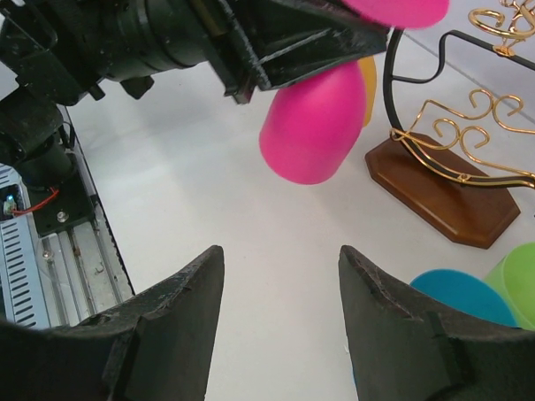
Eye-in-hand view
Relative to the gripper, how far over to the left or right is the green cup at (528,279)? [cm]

Roughly 20.7 cm right.

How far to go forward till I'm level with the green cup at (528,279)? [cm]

Around 5.4 cm to go.

